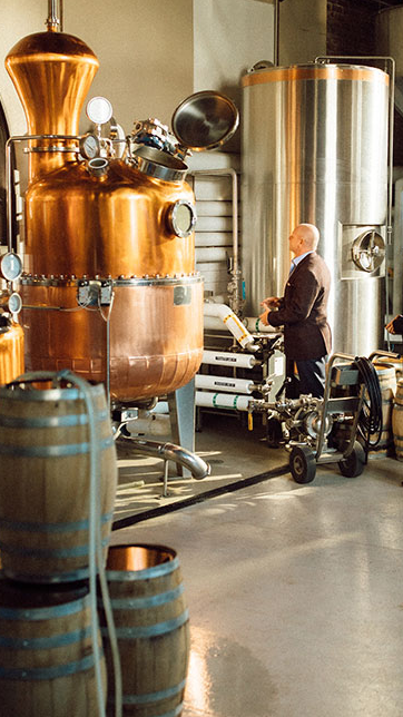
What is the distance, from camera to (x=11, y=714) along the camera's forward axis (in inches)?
109

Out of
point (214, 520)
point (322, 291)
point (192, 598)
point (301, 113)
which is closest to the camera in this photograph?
point (192, 598)

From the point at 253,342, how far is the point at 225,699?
13.4 ft

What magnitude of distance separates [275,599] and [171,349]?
201 cm

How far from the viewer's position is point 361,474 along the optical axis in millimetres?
6762

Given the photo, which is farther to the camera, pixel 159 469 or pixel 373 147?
pixel 373 147

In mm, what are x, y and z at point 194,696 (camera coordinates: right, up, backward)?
(-25, -1167, -3513)

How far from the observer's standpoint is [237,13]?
9.06 metres

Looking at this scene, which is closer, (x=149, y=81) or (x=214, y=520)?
(x=214, y=520)

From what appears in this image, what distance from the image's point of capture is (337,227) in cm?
815

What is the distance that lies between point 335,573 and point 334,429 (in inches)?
102

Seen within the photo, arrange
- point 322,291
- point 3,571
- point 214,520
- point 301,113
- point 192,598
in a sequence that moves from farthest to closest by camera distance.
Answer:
point 301,113 → point 322,291 → point 214,520 → point 192,598 → point 3,571

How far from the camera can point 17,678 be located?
108 inches

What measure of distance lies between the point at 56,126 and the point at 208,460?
258cm

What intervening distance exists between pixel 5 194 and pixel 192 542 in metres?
3.01

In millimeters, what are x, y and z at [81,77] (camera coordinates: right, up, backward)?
(-733, 1721, -6109)

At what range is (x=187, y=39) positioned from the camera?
856 cm

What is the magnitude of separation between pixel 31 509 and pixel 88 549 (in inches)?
8.0

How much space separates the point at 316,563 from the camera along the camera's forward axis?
489cm

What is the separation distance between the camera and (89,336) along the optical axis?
19.0ft

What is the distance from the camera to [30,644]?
2.76 metres

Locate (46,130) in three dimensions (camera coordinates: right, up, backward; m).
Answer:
(-0.96, 1.41, -6.19)

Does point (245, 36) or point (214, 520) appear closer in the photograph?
point (214, 520)
